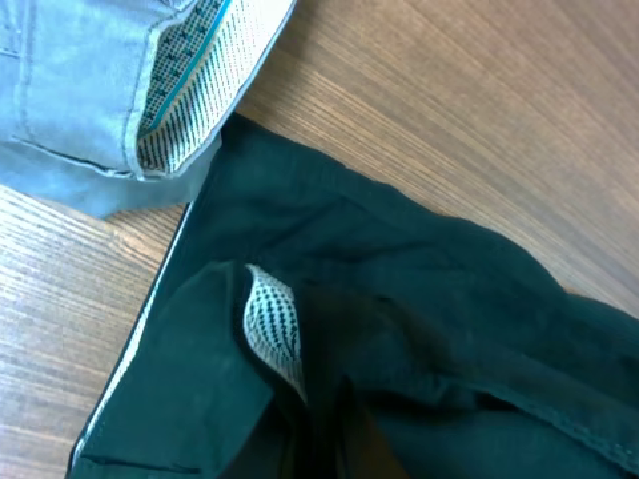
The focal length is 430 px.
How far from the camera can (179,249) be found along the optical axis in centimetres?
21.4

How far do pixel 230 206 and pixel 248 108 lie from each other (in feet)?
0.175

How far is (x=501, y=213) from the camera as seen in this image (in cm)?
29.3

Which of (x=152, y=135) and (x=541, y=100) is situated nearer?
(x=152, y=135)

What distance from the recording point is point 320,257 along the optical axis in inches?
9.64

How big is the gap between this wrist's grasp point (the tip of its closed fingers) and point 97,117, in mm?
100

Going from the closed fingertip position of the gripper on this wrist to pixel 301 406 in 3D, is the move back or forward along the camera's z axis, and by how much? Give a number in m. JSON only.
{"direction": "back", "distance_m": 0.017}

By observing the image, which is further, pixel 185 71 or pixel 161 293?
pixel 161 293

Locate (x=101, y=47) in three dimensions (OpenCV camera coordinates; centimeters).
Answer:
(-6.3, -5.6, 12.4)

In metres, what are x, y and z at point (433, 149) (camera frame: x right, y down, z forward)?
(0.071, -0.056, 0.270)

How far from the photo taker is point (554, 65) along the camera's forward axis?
0.988 ft

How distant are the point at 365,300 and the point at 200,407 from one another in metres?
0.106

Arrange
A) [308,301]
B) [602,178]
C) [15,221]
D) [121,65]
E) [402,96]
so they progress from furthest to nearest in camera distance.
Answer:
[602,178] → [402,96] → [308,301] → [15,221] → [121,65]

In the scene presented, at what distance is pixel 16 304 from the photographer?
7.66 inches

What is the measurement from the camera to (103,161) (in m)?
0.132

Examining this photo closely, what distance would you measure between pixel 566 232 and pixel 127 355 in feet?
0.993

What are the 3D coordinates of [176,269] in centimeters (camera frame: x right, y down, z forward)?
(-7.1, 1.5, 21.4)

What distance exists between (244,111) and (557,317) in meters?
0.256

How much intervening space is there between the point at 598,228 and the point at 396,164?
0.185 meters

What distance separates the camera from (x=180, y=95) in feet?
0.527

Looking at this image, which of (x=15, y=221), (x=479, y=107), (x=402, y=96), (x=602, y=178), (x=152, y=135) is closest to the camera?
(x=152, y=135)

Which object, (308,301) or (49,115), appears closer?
(49,115)

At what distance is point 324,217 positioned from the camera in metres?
0.238

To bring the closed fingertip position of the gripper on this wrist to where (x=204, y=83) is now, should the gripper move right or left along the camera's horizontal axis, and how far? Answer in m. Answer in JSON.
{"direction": "left", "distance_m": 0.042}

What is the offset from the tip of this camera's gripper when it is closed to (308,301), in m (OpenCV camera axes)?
(-0.005, 0.000, 0.143)

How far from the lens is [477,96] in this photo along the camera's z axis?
27.9 centimetres

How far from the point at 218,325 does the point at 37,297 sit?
8.3cm
